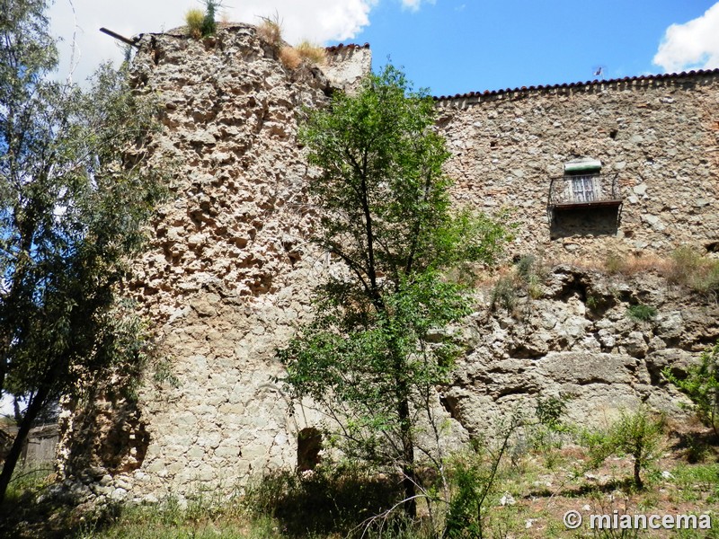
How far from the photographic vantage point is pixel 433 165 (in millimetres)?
9555

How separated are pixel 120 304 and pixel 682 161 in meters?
14.0

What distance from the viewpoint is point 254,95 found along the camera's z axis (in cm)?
1211

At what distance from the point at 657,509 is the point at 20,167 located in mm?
10324

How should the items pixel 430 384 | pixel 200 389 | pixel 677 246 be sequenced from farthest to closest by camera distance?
pixel 677 246 > pixel 200 389 > pixel 430 384

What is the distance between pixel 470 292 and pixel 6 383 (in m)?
7.07

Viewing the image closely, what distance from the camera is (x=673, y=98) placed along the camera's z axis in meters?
16.1

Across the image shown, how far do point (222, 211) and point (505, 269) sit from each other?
733 cm

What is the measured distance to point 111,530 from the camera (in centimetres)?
856

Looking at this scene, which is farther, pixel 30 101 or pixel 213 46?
pixel 213 46

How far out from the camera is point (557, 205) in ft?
51.0

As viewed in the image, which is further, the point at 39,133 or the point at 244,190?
the point at 244,190

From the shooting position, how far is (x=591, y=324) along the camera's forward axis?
488 inches

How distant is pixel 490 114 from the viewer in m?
16.8

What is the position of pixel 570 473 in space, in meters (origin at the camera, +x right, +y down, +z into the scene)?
(3.46, 3.36, 9.87)

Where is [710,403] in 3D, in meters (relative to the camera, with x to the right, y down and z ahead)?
(6.26, 2.40, 10.70)

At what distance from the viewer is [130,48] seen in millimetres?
12422

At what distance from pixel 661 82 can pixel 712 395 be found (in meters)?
9.30

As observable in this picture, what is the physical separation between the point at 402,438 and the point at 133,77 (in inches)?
348

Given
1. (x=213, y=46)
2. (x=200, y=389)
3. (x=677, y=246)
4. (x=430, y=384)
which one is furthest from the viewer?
(x=677, y=246)

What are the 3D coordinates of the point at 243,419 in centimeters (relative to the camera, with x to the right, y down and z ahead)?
(-197, 253, 1016)

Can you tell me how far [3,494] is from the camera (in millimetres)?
8125

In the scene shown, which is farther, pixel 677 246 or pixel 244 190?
pixel 677 246
